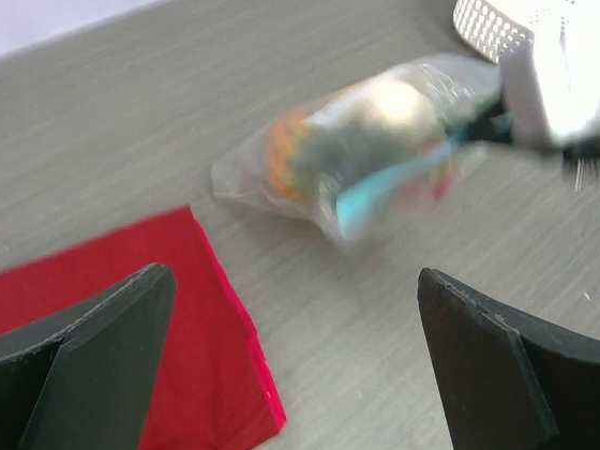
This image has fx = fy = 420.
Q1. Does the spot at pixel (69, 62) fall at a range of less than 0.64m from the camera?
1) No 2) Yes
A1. 2)

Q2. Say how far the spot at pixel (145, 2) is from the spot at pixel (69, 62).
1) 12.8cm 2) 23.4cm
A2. 1)

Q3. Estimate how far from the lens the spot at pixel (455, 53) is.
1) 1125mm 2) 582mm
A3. 2)

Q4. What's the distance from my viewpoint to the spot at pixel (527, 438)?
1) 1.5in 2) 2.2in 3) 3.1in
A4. 3)

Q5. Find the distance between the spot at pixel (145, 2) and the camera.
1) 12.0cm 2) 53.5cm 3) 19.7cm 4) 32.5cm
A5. 2)

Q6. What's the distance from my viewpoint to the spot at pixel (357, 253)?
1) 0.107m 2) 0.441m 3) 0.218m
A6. 2)

